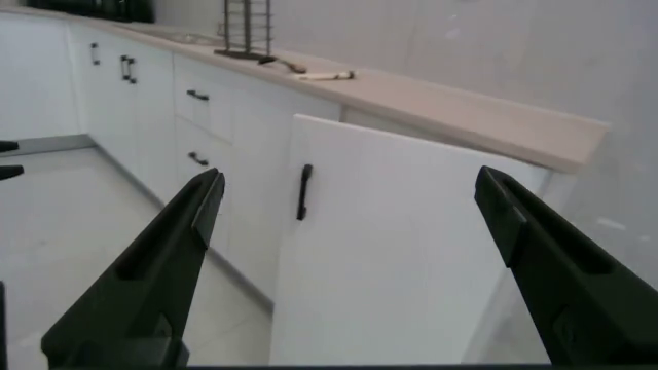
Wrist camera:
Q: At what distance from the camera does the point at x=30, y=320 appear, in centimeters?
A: Approx. 107.5 centimeters
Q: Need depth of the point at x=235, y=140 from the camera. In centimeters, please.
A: Approx. 106.6 centimeters
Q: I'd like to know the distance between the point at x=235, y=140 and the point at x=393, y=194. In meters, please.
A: Approx. 0.619 meters
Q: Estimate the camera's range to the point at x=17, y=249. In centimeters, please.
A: Approx. 138.5 centimeters
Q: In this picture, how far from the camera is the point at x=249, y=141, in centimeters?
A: Approx. 100.7 centimeters
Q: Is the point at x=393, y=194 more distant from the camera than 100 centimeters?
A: No
